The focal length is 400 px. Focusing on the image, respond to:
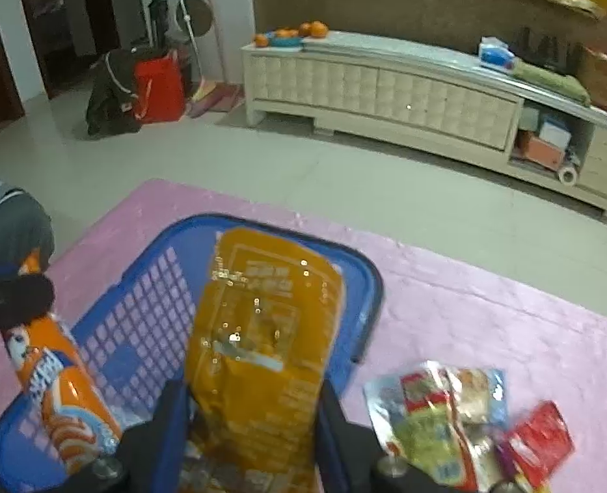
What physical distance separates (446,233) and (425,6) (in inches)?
39.80

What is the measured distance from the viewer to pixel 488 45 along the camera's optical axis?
1261mm

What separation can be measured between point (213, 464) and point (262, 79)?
5.417ft

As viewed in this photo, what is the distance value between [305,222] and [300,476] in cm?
43.1

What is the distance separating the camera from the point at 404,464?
0.244 ft

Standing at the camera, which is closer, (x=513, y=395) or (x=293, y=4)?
(x=513, y=395)

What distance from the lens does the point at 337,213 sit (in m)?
1.244

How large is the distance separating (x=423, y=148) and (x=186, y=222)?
4.502 feet

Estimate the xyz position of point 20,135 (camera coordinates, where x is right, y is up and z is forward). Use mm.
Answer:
(-1658, 730, 1891)

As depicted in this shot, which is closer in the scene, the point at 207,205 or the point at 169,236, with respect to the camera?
the point at 169,236

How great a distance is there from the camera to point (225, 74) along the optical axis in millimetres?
1924

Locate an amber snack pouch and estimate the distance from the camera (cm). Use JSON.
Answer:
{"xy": [265, 342], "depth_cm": 10.8}

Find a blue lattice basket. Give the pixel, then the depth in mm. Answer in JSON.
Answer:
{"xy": [129, 317], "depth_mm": 274}

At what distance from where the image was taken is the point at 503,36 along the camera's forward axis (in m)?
1.361

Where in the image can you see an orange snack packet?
(57,376)

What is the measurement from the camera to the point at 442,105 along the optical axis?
4.458 feet

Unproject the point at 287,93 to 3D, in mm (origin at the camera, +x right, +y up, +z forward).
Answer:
(-49, 631, 1564)

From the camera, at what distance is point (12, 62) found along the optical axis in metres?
1.936

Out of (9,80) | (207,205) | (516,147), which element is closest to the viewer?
(207,205)

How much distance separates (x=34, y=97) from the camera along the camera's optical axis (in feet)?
7.266

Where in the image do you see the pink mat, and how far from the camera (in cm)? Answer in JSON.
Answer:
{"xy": [571, 381], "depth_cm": 33.8}
